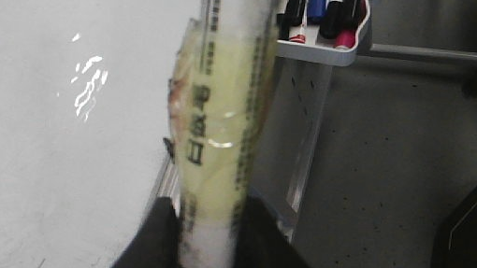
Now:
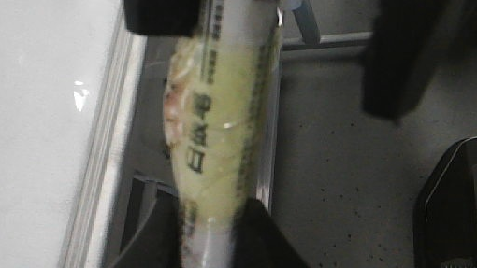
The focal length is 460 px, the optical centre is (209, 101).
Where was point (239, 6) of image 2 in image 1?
moved
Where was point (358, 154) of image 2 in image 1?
[388, 170]
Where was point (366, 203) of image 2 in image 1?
[387, 220]
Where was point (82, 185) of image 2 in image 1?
hidden
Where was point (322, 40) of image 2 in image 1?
[372, 48]
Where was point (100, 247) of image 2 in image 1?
hidden
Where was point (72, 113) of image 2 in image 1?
hidden
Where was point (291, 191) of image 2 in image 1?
[313, 195]
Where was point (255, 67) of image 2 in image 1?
moved
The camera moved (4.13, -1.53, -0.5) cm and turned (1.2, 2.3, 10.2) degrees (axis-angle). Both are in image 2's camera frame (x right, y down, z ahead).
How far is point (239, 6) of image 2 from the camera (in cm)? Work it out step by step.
In image 1: it moved, so can't triangulate
Estimated depth ≈ 9.0 cm
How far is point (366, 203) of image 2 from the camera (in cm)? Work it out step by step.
In image 1: (387, 220)
Lens distortion: small
With the camera's turn undone = (387, 220) rotated by (-1.2, -2.3, -10.2) degrees = (386, 197)
Shift in x = 386 - 366 = 20 px
Pixels from centre = 386 - 209 = 177 px
Depth = (focal length × move right - pixels from centre × move ahead) / shift = (460 × 4.13 - 177 × (-0.5)) / 20 = (1899.8 - (-88.5)) / 20 = 1988.3 / 20 = 99.4 cm
